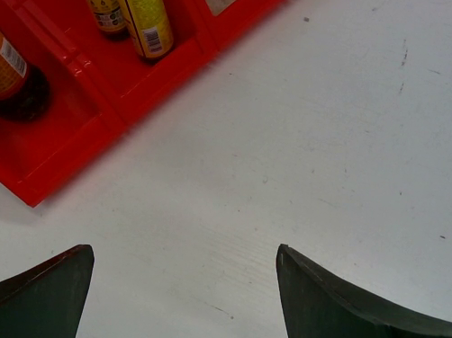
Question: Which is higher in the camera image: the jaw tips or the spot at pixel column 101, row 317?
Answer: The jaw tips.

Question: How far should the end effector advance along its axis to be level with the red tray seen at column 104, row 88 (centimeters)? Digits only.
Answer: 20.8

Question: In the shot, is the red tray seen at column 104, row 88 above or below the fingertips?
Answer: Above.

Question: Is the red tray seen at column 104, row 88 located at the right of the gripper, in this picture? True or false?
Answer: False.

